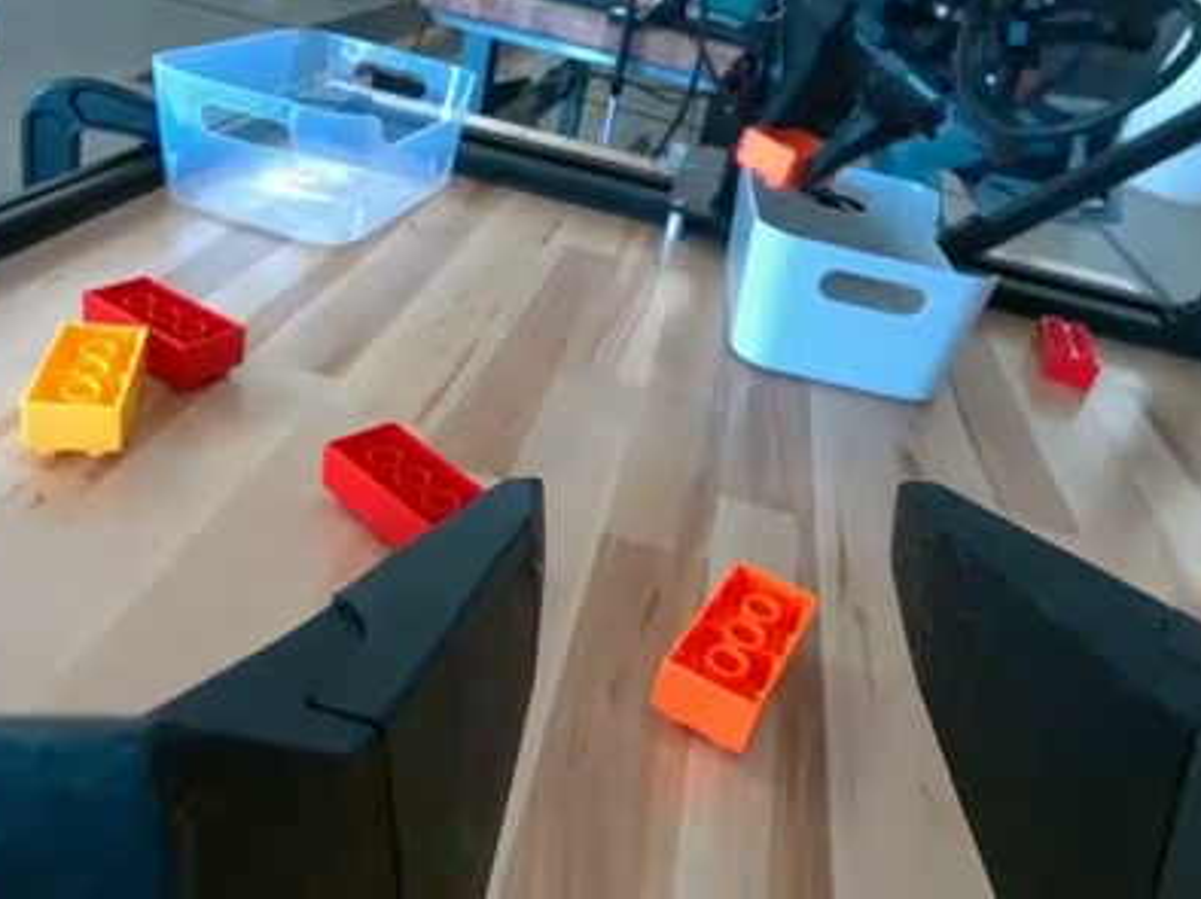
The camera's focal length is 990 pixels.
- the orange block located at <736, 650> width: 3.3 cm
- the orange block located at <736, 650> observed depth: 31.3 cm
